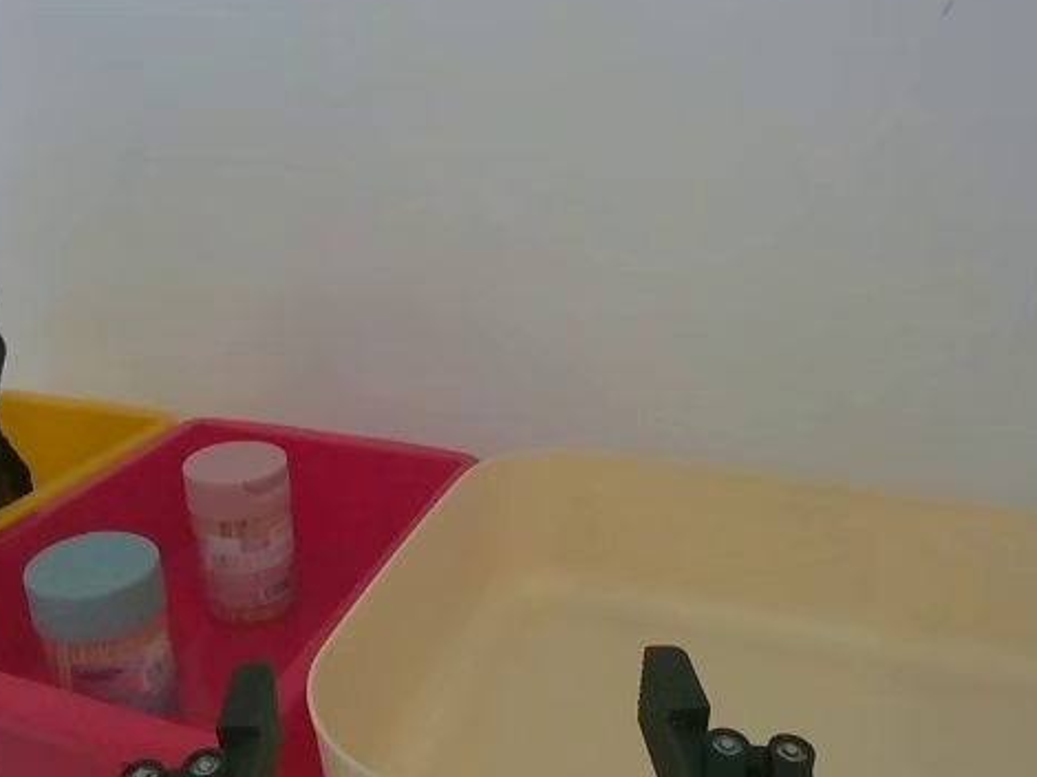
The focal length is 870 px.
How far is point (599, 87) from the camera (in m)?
0.407
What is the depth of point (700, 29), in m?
0.388
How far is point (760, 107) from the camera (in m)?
0.390
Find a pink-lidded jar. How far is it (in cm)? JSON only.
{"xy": [237, 480], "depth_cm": 39.7}
